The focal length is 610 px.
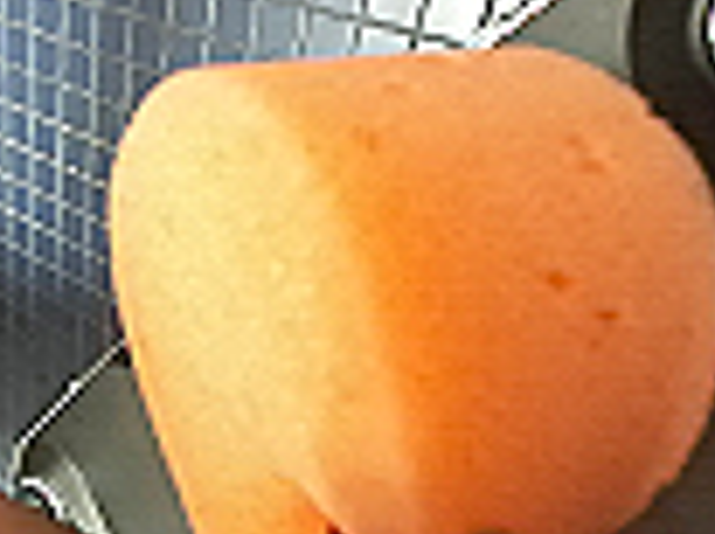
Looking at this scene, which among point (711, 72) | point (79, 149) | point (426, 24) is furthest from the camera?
point (79, 149)

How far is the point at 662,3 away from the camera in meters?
0.203

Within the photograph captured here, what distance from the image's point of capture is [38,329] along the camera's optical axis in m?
0.892

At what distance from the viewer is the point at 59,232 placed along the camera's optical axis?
795 mm

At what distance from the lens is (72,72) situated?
2.256 feet

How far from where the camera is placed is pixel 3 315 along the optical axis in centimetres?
92.3

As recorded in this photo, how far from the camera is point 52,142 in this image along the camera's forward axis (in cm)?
74.3

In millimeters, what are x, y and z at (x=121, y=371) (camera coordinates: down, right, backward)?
(70, -157, -391)

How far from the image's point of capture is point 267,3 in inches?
21.52

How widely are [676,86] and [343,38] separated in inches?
14.34

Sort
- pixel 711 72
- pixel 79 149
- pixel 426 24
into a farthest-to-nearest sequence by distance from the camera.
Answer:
pixel 79 149 → pixel 426 24 → pixel 711 72

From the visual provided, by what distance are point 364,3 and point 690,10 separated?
35.4 cm

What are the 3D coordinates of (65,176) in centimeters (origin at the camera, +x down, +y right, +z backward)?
(-11.8, -38.0, -75.3)

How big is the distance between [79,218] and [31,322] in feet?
0.793

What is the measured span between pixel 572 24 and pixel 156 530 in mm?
398

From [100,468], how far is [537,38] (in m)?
0.397

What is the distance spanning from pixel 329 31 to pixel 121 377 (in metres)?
0.338

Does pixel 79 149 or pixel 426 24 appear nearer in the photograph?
pixel 426 24

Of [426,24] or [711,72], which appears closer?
[711,72]

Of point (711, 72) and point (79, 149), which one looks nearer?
point (711, 72)

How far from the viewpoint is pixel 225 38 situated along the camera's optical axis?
0.579 m

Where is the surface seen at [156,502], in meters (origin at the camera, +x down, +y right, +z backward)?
(0.163, -0.139, -0.408)

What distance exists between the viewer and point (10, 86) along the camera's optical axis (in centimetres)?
74.6
